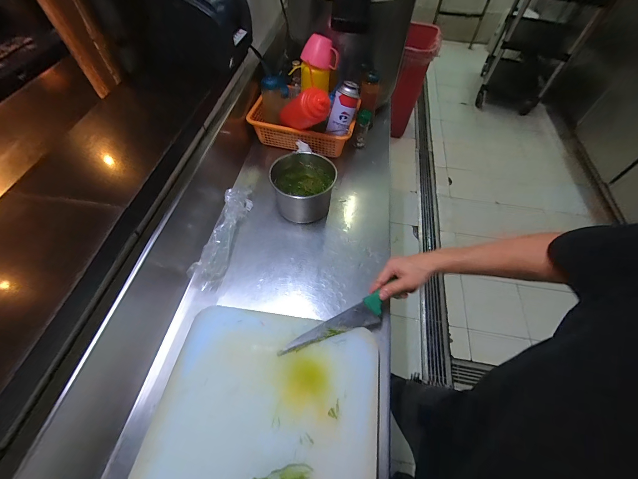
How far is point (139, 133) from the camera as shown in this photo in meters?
0.853

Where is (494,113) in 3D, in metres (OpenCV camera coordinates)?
(1.296, -0.933, 2.078)

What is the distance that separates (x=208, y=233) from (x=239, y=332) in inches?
10.50

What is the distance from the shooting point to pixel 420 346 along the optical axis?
1356 millimetres

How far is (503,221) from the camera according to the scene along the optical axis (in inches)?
69.07

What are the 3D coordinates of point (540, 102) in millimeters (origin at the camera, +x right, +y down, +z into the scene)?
(1562, -964, 1984)

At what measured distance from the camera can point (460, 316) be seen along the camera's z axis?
4.499ft

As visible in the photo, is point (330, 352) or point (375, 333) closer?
point (330, 352)

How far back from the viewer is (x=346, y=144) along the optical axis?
2.780 ft

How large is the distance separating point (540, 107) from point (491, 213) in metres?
0.925

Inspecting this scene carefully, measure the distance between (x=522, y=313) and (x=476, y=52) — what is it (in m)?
2.081

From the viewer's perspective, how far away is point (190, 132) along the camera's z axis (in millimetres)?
828

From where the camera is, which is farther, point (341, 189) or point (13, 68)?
point (13, 68)

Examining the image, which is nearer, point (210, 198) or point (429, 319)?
point (210, 198)

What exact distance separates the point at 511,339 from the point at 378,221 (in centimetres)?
108.7

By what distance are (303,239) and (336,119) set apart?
0.345 m

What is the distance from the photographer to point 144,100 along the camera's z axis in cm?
77.5

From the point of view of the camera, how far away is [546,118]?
1.918 m

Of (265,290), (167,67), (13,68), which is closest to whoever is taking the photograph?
(265,290)

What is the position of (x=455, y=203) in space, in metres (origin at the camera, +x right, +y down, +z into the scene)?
(0.889, -0.230, 1.829)

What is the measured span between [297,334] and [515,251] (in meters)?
0.387

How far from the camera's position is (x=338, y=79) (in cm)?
74.4

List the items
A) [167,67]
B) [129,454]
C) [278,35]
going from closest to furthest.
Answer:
[129,454]
[167,67]
[278,35]
